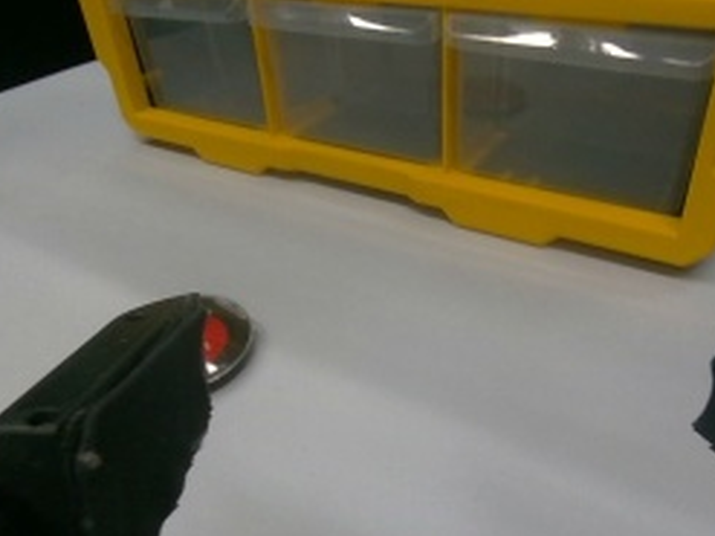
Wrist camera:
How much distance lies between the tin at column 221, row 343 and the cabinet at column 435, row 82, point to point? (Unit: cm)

I get 16.5cm.

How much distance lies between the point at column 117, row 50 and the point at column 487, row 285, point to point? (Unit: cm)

I get 30.0cm.

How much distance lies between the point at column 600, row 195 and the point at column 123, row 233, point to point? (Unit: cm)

I get 26.0cm.

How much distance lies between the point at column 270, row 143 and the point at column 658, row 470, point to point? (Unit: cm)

I get 28.6cm.

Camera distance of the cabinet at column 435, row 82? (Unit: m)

Roughly 0.316m.

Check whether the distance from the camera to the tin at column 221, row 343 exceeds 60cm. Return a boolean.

False

